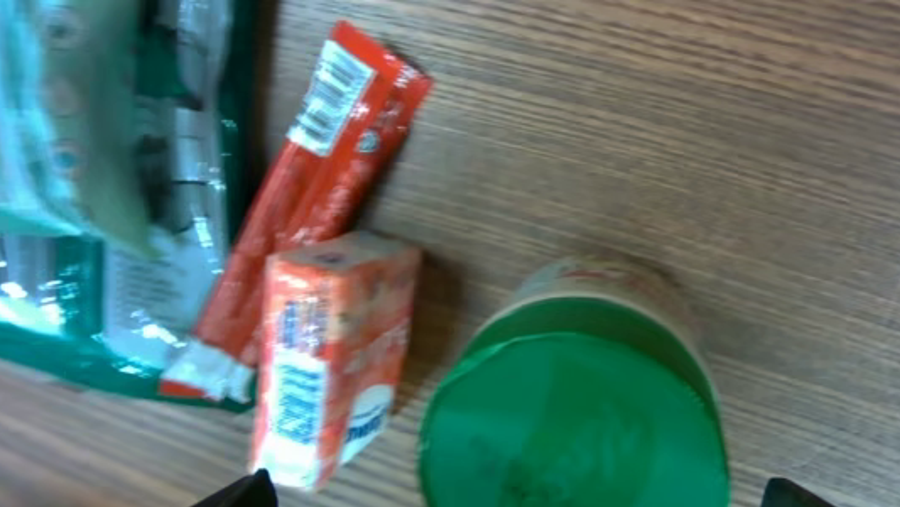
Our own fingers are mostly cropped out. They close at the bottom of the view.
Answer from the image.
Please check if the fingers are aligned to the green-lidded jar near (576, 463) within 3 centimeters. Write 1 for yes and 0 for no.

1

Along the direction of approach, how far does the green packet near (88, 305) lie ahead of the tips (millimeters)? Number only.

127

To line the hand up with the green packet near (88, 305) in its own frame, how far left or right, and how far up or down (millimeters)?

174 left, 21 down

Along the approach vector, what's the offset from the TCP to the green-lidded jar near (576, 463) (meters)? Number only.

0.014

